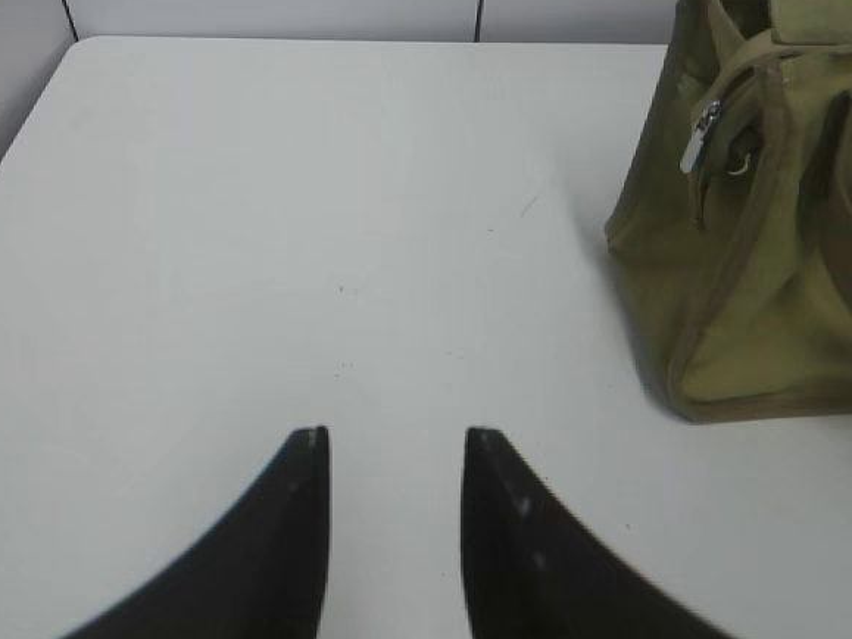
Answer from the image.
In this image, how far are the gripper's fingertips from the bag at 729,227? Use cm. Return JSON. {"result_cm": 31.5}
